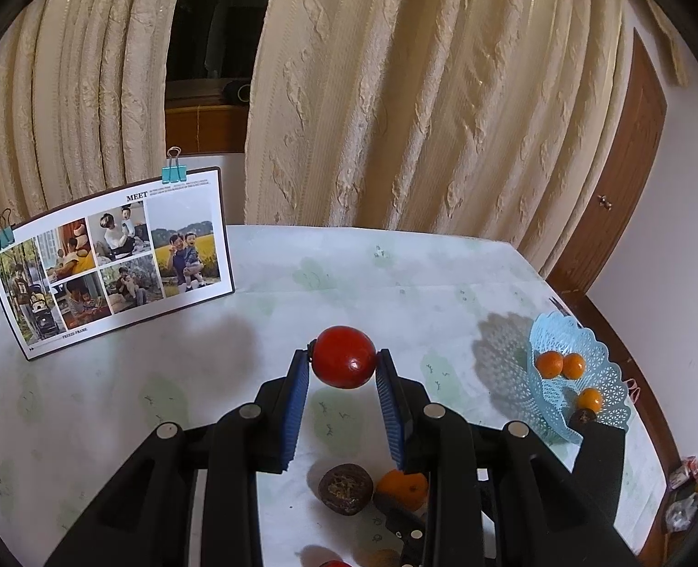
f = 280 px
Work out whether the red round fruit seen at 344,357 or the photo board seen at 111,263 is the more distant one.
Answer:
the photo board
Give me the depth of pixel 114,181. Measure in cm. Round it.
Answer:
37 centimeters
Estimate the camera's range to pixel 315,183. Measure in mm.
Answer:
567 millimeters
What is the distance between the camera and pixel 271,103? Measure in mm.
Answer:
451 millimeters
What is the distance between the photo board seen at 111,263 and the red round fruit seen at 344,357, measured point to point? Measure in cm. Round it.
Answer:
25 centimeters
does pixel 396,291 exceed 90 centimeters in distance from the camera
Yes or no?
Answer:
no
